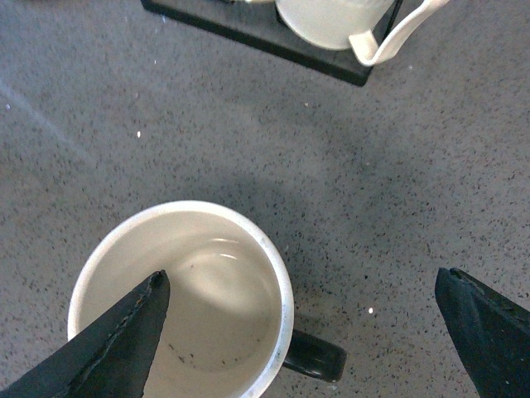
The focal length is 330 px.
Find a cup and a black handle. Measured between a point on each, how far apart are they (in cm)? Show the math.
Cup: pixel (228, 337), depth ≈ 22.0 cm
Black handle: pixel (313, 356), depth ≈ 15.2 cm
Gap across the image ≈ 5.0 cm
Depth gap = 22.0 - 15.2 = 6.8 cm
Distance = sqrt(gap across the image^2 + depth gap^2) = sqrt(5.0^2 + 6.8^2) = 8.4 cm
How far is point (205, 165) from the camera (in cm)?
26.4
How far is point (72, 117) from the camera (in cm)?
28.3
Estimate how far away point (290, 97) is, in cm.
28.7
